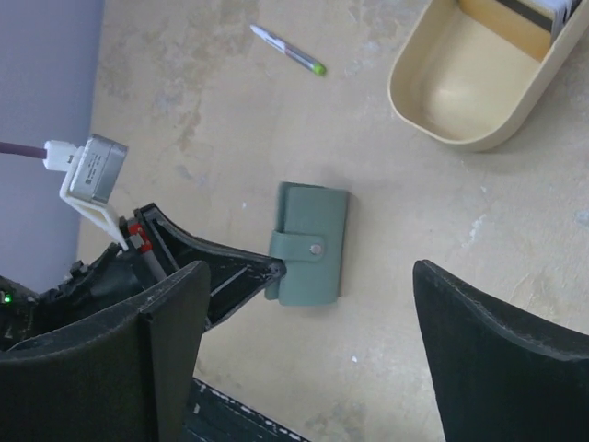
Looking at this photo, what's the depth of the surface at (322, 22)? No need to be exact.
410 millimeters
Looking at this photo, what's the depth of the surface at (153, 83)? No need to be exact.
602 millimeters
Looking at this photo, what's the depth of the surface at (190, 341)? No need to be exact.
126 millimeters
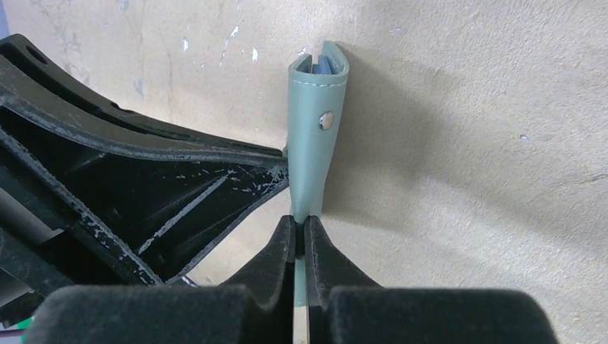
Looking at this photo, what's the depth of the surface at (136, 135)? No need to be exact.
130 millimeters
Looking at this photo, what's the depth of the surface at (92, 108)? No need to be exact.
134 millimeters
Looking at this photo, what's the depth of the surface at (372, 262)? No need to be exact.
204 millimeters
